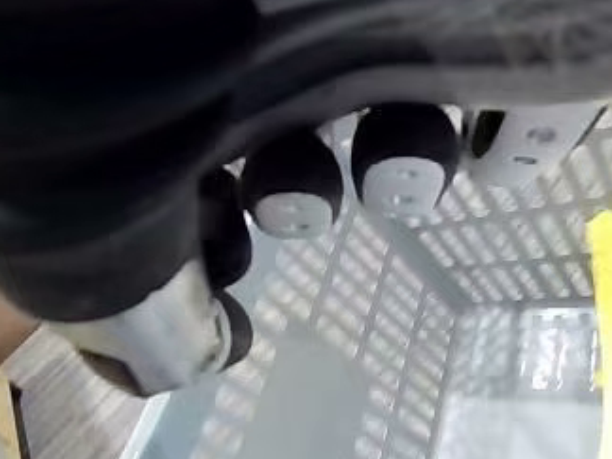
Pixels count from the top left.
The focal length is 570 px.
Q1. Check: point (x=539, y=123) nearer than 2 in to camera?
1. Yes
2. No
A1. 2

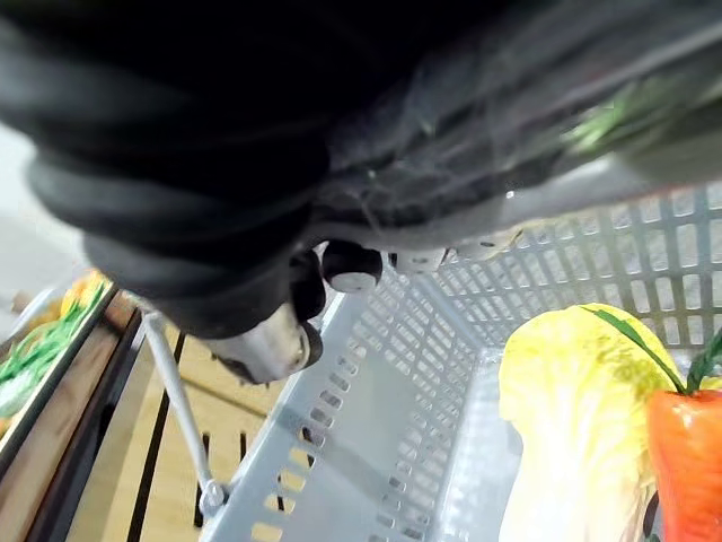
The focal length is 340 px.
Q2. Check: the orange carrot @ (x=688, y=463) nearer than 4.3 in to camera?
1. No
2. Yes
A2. 1

